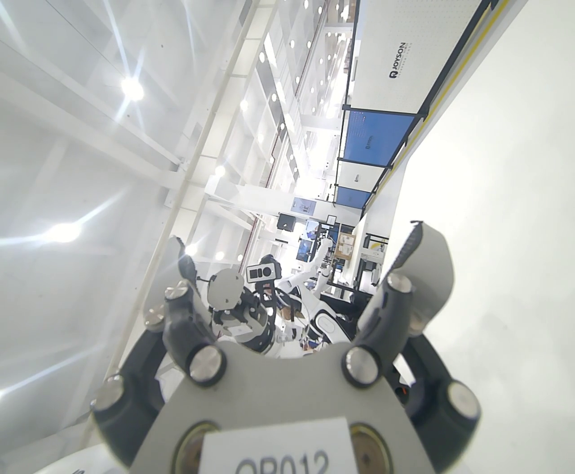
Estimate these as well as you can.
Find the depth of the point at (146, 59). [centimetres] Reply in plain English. In camera coordinates, the point at (146, 59) has a depth of 360.8 centimetres.
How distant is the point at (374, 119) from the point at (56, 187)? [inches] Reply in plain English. Measured point to point, the point at (56, 187) and the point at (374, 119) are 198.7 inches apart.
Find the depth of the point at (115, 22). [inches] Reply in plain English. From where the picture was taken, the point at (115, 22) is about 122.7 inches away.
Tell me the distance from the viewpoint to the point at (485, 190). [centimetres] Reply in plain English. Seen from the camera, the point at (485, 190) lies at a depth of 27.4 centimetres.
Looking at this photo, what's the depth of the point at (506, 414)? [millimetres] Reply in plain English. The camera sees the point at (506, 414) at a depth of 170 millimetres.
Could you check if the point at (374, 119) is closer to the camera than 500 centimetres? Yes.
